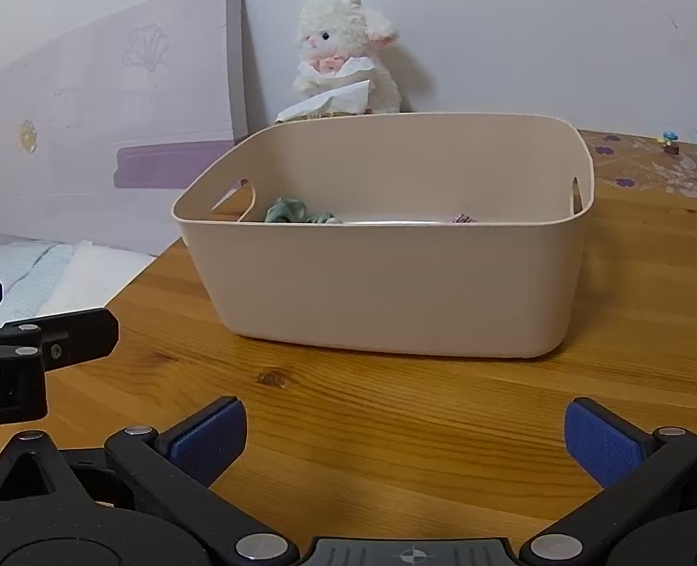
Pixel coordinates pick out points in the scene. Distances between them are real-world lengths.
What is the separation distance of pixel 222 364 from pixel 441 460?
0.187 metres

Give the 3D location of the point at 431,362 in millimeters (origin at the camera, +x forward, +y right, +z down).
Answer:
(343, 57, 56)

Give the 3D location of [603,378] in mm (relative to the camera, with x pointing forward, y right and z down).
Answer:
(299, 169, 65)

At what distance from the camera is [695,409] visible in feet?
0.848

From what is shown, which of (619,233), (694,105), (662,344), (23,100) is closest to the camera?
(662,344)

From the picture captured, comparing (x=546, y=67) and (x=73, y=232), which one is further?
(x=73, y=232)

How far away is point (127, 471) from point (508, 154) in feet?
1.355

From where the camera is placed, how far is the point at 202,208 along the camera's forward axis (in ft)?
1.274

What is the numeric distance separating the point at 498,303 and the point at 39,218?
1.401m

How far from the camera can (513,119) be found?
0.402 meters

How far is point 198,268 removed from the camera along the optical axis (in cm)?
35.3

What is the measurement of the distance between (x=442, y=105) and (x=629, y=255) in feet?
1.422

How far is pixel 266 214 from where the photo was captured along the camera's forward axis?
45.6 centimetres

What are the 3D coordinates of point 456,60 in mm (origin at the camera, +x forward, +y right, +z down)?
(684, 154, -334)

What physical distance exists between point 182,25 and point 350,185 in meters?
0.561

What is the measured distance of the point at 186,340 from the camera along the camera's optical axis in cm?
41.3

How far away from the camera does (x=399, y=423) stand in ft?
1.002

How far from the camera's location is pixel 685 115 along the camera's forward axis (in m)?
0.569

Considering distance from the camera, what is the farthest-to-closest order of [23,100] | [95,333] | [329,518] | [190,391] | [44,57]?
[23,100], [44,57], [190,391], [329,518], [95,333]

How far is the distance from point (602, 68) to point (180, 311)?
622mm

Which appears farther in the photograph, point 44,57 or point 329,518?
point 44,57

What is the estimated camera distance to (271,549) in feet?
0.191

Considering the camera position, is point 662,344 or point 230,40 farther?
point 230,40
